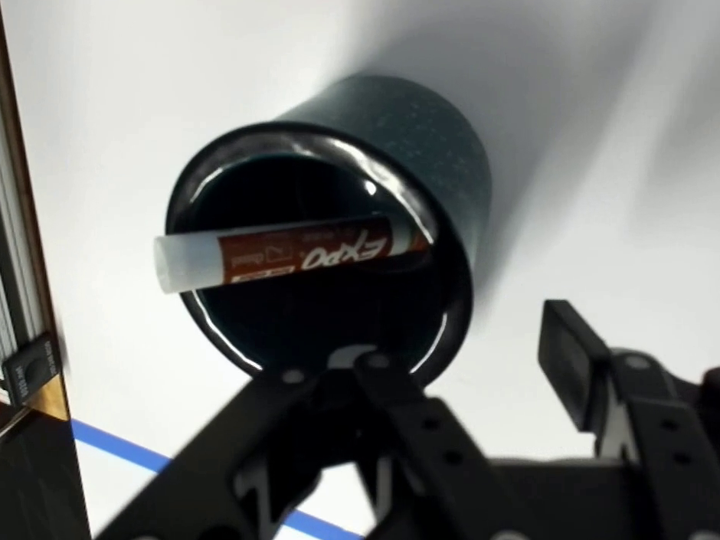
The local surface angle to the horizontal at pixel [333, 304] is 84 degrees.
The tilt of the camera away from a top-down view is 35 degrees.
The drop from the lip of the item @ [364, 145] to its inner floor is 9 centimetres.
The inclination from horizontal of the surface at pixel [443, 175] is 85 degrees.
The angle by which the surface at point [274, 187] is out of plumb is 3 degrees.
